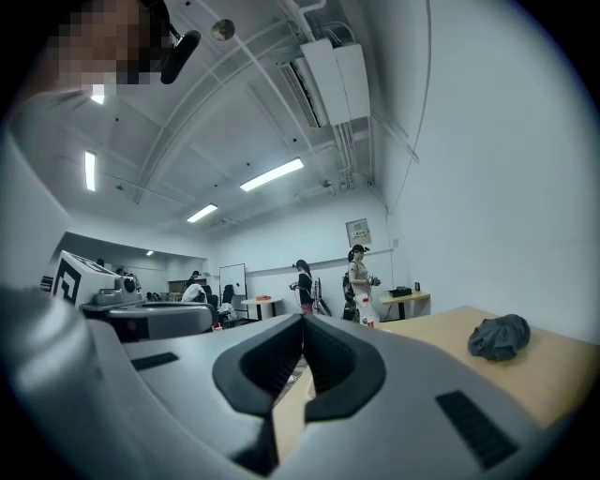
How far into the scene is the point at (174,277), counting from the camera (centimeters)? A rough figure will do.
532 cm.
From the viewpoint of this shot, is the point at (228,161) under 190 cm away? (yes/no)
No.
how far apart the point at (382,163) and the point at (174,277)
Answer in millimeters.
8686 mm.
